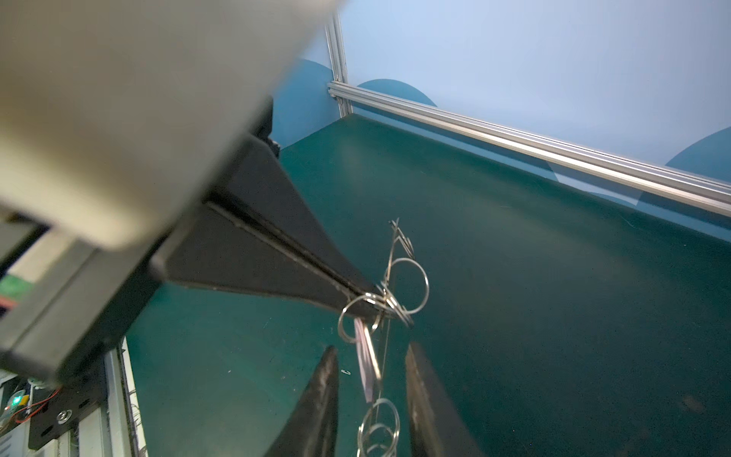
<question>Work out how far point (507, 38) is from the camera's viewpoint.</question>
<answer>18.6 inches</answer>
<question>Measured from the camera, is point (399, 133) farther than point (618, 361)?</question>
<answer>yes</answer>
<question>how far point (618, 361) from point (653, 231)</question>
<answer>9.6 inches</answer>
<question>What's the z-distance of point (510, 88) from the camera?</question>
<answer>20.0 inches</answer>
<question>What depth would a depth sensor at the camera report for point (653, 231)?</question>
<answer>16.0 inches</answer>
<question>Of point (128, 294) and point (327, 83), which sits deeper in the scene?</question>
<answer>point (327, 83)</answer>
